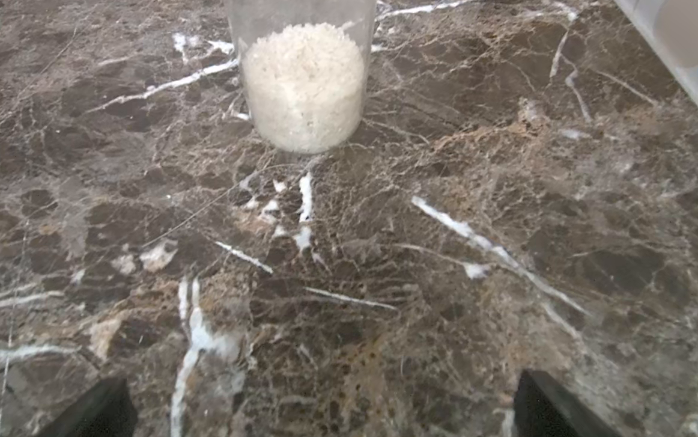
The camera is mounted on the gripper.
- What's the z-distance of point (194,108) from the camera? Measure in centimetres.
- 22.0 cm
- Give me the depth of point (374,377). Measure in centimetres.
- 17.0 cm
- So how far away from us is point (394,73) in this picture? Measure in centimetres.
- 23.9 cm
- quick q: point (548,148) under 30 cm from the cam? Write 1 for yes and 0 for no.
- 1
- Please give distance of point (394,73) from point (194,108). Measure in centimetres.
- 12.0 cm
